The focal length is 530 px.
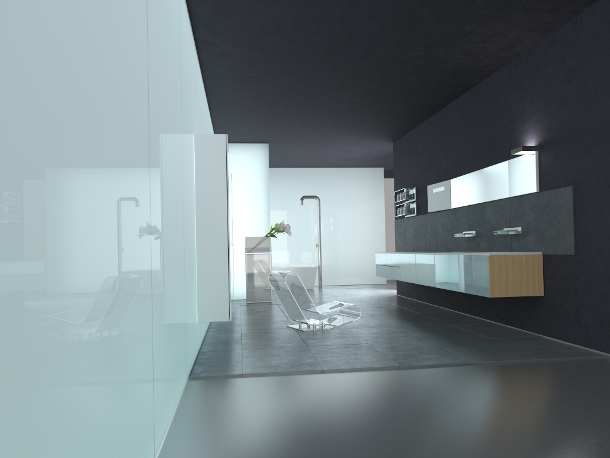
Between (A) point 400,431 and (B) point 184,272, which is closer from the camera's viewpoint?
(A) point 400,431

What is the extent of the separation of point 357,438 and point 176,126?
2.85m

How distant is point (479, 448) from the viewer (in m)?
3.16

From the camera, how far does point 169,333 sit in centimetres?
375

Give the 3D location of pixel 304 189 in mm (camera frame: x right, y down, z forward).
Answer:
(-9, -1607, 16798)

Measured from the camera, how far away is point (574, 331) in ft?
20.3

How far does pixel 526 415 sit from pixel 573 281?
119 inches

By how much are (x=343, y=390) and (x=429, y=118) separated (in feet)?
24.9

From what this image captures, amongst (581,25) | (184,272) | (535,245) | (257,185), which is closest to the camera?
(184,272)

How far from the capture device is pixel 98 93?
194cm

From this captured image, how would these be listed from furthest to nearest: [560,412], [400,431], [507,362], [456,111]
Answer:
[456,111] → [507,362] → [560,412] → [400,431]

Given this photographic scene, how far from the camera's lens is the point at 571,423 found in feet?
11.7

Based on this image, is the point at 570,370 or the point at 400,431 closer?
the point at 400,431

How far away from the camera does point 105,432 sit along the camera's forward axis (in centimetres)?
195

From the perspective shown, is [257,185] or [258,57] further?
[257,185]

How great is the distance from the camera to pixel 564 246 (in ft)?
20.7

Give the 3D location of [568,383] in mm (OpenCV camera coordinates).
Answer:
(2277, 1236, 4562)

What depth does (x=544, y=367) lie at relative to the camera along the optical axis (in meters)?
5.17

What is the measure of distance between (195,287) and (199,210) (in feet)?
2.97

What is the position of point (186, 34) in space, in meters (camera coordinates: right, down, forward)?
(-1.24, -2.17, 5.55)

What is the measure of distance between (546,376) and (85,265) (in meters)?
4.44

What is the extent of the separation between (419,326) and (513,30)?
4.18m

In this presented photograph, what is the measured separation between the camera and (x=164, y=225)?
3.59 m
